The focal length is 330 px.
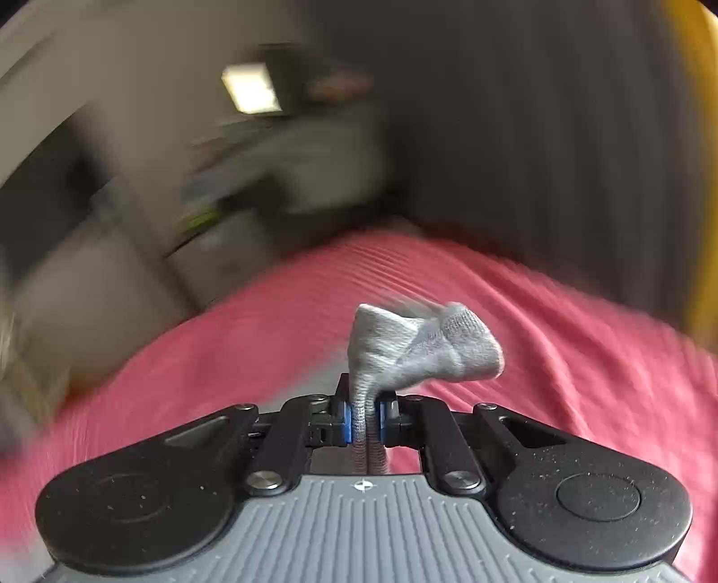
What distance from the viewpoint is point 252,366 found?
1.277 feet

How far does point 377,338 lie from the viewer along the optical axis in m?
0.13

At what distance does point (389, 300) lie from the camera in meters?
0.38

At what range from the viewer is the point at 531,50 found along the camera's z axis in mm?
570

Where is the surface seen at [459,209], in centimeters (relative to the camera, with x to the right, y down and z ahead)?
(39.3, -38.7, 128.6)

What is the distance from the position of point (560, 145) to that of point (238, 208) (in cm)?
123.7

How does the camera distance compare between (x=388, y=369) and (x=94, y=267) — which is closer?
(x=388, y=369)

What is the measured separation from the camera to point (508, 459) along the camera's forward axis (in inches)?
2.44

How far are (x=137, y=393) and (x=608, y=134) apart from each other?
43.05 inches

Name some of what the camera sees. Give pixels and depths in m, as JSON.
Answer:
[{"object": "bedspread", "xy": [224, 340], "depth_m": 0.474}, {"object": "pants", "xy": [422, 345], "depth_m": 0.124}]

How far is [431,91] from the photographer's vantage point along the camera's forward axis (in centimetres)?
99.3

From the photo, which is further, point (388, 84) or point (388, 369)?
point (388, 84)

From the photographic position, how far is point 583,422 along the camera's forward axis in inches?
7.01

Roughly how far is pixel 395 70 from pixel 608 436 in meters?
1.34

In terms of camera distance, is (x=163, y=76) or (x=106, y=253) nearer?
(x=163, y=76)

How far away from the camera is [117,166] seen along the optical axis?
129.0 cm

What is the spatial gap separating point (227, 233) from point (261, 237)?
153 mm

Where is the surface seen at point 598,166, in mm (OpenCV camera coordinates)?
(582, -340, 625)
